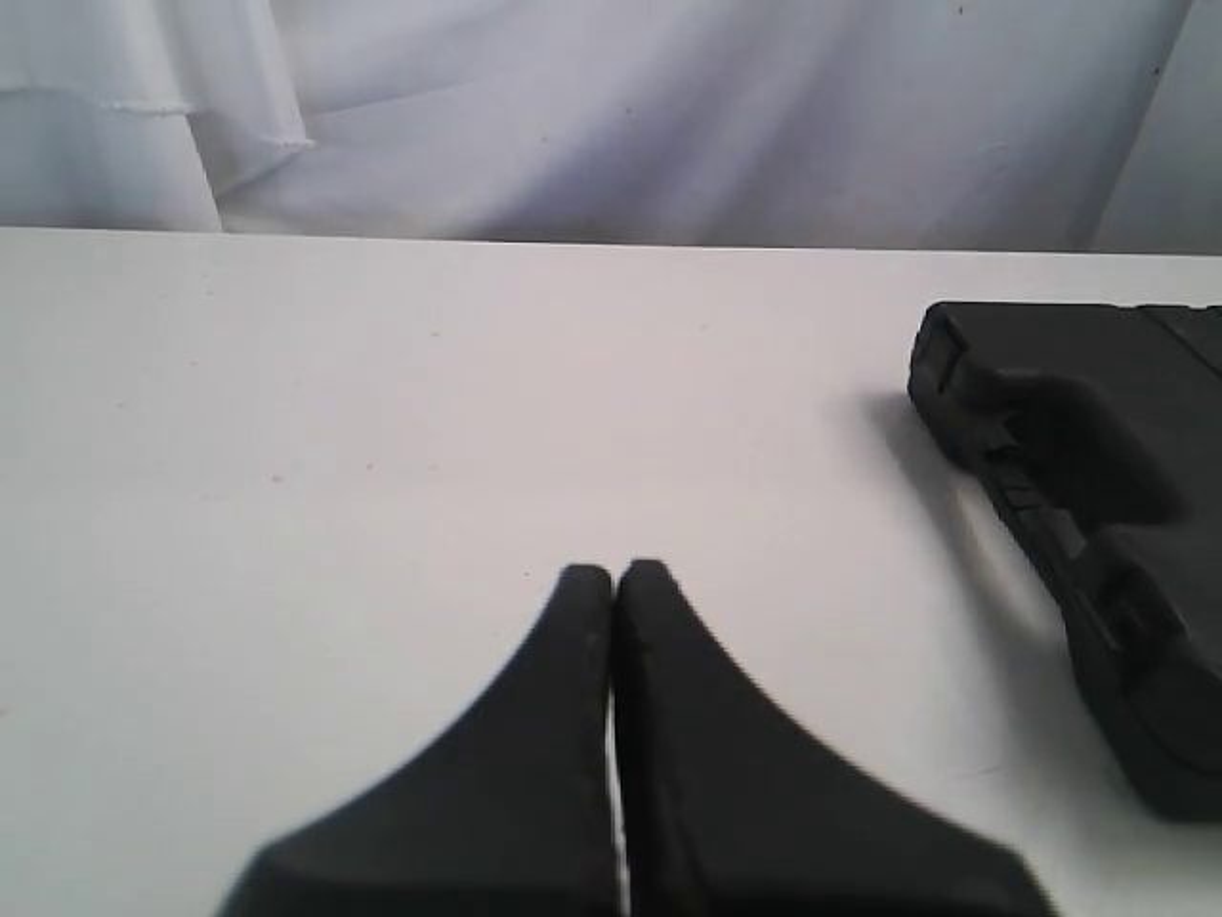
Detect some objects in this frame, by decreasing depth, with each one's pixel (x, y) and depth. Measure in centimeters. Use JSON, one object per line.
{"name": "white fabric curtain", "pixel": [1039, 125], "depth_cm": 84.0}
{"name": "black plastic case", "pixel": [1095, 432], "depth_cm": 39.6}

